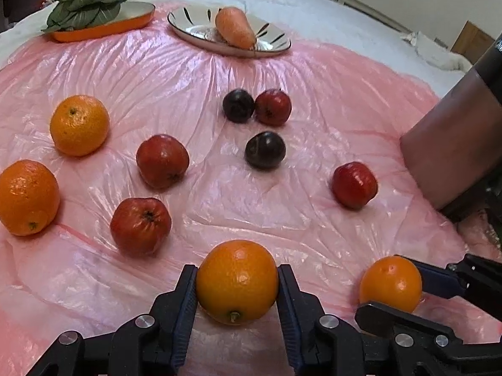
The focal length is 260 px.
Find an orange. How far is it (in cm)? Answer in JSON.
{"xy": [237, 287], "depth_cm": 9.9}
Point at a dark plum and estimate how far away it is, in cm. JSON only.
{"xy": [264, 149], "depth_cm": 17.7}
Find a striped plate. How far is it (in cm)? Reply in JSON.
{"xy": [271, 42], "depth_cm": 36.1}
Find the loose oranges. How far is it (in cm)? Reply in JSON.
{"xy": [27, 197], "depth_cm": 10.7}
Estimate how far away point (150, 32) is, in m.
0.28
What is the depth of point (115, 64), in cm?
21.3
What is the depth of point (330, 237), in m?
0.16
